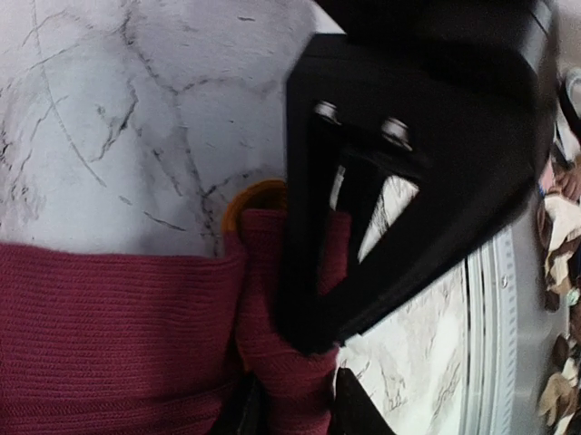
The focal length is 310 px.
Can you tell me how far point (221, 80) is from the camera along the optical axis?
0.366 feet

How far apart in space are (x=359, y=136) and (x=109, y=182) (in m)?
0.077

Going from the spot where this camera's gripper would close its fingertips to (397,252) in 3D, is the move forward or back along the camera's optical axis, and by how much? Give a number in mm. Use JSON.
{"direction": "back", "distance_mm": 26}

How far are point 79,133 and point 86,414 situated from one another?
0.286ft

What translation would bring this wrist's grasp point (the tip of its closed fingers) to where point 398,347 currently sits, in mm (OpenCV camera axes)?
(50, 9, 47)

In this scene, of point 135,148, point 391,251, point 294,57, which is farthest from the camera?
point 294,57

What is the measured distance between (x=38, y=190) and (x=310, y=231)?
3.35 inches

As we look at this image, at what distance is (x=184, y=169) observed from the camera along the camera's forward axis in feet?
0.324

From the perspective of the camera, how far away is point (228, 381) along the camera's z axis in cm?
9.3

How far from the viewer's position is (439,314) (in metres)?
0.163

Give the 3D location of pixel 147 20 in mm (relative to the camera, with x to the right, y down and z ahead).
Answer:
(-61, -84, 97)

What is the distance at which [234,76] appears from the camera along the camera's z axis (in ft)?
0.377

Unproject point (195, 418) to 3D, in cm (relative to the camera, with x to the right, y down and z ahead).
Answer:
(-3.3, 6.4, 8.4)

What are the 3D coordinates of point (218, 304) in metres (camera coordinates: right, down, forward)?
(-0.023, 0.024, 0.088)

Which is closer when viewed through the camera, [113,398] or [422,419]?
[113,398]

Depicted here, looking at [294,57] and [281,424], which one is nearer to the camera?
[281,424]

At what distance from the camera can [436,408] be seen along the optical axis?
0.501 feet

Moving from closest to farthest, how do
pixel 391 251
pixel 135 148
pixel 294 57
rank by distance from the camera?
1. pixel 391 251
2. pixel 135 148
3. pixel 294 57

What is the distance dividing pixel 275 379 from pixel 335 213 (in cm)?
5.2

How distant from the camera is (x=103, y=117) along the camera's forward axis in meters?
0.085

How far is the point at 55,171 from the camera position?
0.245ft

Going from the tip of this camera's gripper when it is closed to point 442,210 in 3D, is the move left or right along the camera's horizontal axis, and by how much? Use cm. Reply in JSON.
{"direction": "right", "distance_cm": 2.9}

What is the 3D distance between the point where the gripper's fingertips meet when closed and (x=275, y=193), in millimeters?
66

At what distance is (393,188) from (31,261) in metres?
0.158

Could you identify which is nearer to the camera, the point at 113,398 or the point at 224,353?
the point at 113,398

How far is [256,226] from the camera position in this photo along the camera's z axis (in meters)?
0.089

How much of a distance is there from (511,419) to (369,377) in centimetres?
26.0
